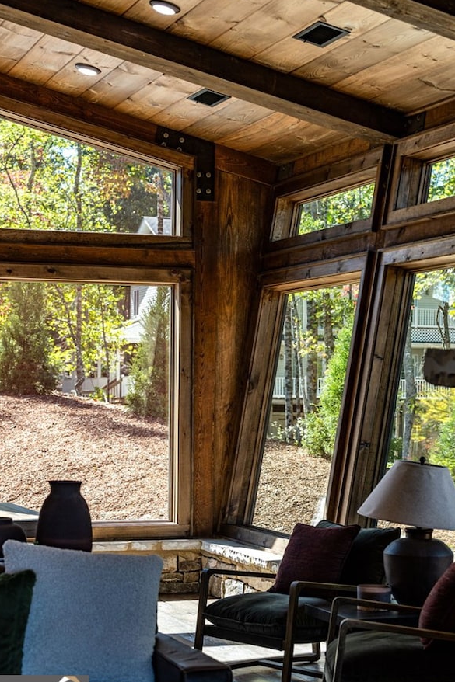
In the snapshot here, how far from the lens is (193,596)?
22.6ft

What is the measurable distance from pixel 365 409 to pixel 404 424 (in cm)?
26

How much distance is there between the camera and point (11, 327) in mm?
6846

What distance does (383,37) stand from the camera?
4.86m

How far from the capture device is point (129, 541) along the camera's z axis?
272 inches

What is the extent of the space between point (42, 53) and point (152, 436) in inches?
114

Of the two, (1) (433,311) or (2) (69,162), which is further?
(2) (69,162)

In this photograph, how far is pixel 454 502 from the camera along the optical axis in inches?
171

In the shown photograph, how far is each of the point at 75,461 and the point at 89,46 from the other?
9.98 ft

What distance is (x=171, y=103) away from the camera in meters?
6.51

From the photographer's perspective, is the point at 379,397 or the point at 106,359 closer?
the point at 379,397

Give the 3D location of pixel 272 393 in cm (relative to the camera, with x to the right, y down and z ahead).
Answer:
(34, 40, 707)

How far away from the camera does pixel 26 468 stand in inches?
269

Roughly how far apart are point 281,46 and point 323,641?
319cm

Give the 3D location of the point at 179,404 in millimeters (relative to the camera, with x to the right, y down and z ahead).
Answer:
(-368, 483, 7082)

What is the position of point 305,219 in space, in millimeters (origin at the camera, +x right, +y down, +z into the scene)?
(582, -911, 6952)

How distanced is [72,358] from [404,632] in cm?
401

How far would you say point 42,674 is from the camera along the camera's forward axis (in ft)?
9.47

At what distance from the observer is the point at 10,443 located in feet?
22.3

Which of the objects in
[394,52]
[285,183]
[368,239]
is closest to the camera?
[394,52]

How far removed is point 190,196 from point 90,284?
102 centimetres

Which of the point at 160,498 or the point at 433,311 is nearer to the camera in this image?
the point at 433,311

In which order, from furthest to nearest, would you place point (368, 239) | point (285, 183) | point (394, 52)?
point (285, 183), point (368, 239), point (394, 52)
